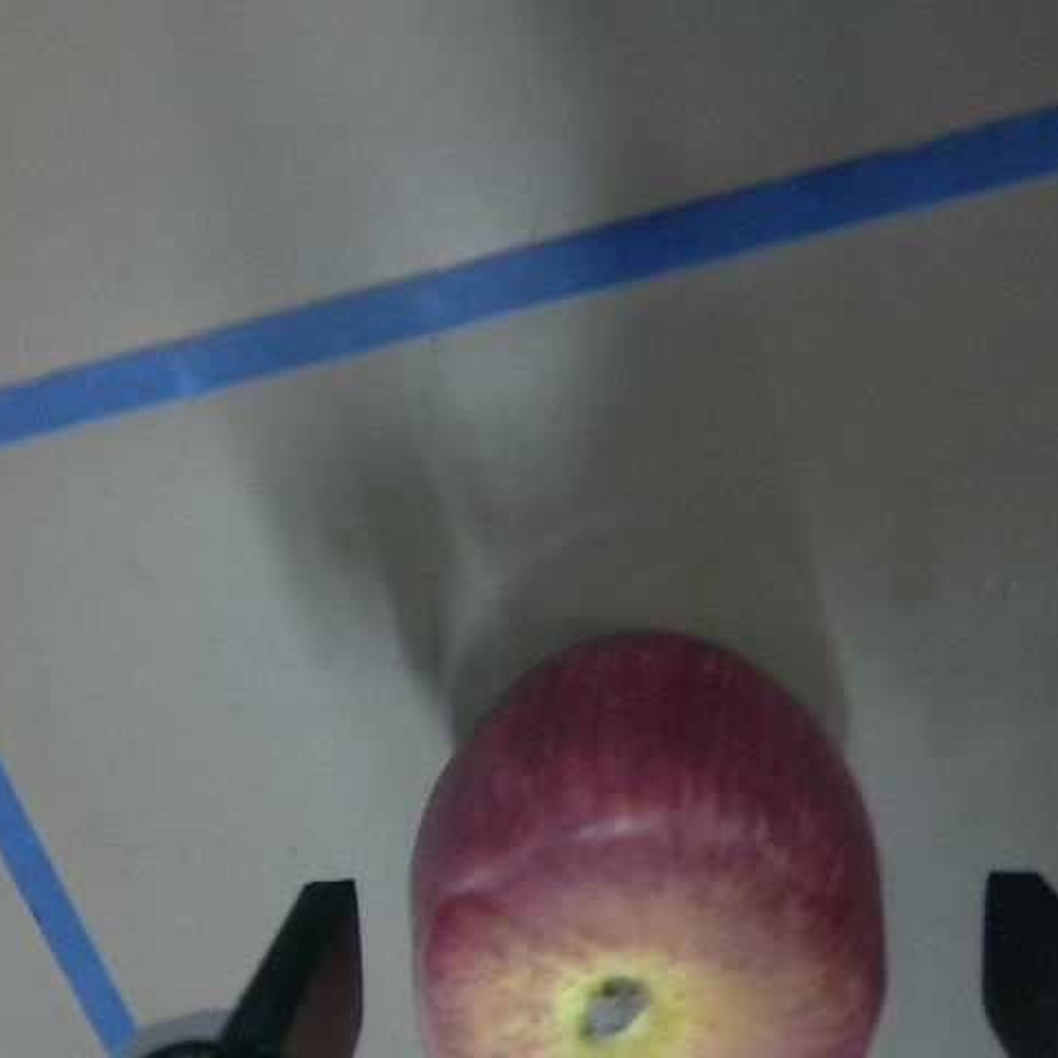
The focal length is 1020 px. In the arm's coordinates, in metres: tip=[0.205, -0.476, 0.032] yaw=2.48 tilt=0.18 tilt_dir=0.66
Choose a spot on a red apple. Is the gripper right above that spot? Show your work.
Red apple: pixel (646, 869)
Where the gripper would land: (665, 899)
Error right in the picture: about -0.003 m
Error up in the picture: about 0.014 m
Picture right, in the arm's axes = (cos(yaw), sin(yaw)) = (cos(2.48), sin(2.48)) = (-0.789, 0.614)
Picture up, in the arm's axes = (-sin(yaw), cos(yaw)) = (-0.614, -0.789)
Move = error right * picture right + error up * picture up = -0.003 * (-0.789, 0.614) + 0.014 * (-0.614, -0.789) = (-0.006, -0.013) m
Goal = tip + move = (0.205, -0.476) + (-0.006, -0.013) = (0.199, -0.489) m
Length of the move = sqrt((-0.006)^2 + (-0.013)^2) = 0.014 m
Lined up (within 0.02 m)? 0.014 < 0.02, so yes
